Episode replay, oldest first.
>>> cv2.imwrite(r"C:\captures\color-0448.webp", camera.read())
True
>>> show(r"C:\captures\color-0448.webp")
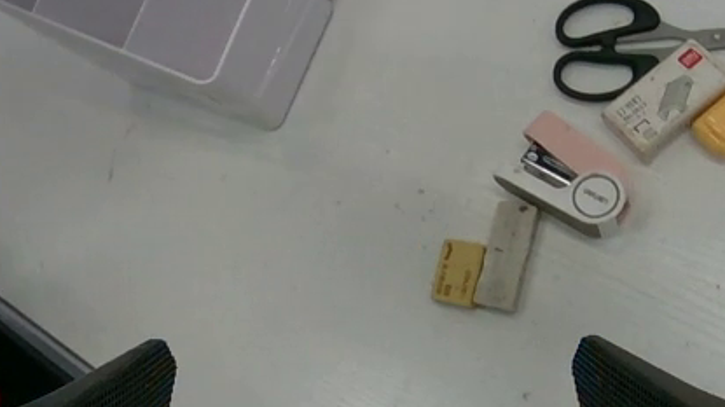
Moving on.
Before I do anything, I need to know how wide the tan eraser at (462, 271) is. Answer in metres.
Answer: Approximately 0.022 m
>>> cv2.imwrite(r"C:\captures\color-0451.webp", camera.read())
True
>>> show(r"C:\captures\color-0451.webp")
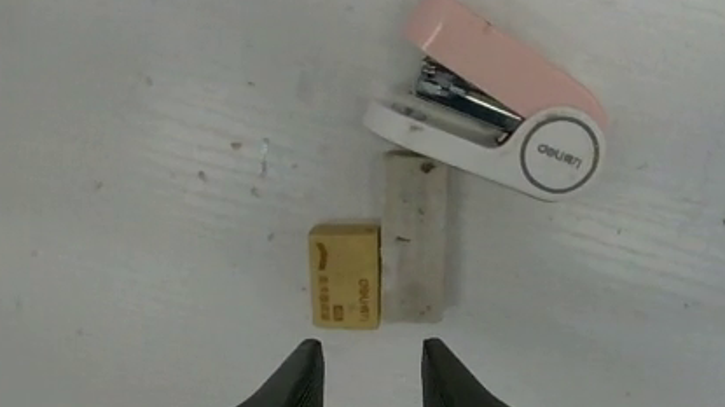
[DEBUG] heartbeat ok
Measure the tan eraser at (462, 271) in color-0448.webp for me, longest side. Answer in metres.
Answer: Approximately 0.032 m
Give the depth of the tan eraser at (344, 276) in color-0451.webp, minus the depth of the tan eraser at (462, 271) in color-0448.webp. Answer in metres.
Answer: -0.128 m
